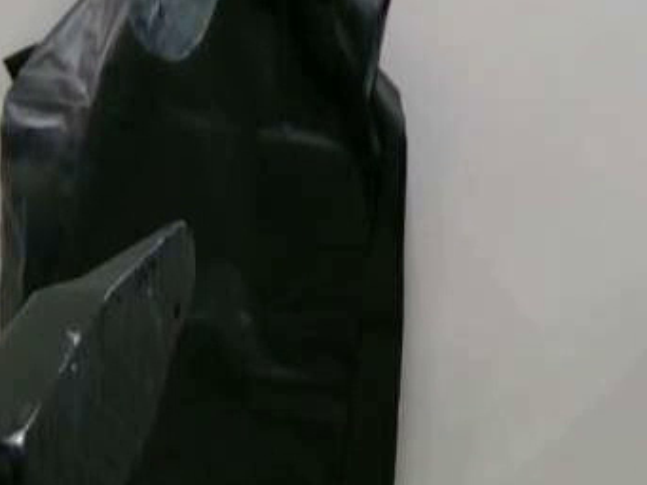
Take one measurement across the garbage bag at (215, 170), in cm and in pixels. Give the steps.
True size ≈ 30.1 cm
Opposite edges: (0, 168), (404, 173)
Size in the image = √((404 − 0)² + (173 − 168)²) = 404 px
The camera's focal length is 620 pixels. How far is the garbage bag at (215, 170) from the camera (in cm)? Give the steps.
Distance = focal length × true size / size in the image = 620 × 30.1 / 404 = 46.2 cm
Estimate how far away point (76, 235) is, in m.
0.460
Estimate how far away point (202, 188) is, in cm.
46.4
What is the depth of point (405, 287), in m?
0.515
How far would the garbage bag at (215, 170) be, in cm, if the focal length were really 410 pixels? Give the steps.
Distance = focal length × true size / size in the image = 410 × 30.1 / 404 = 30.5 cm
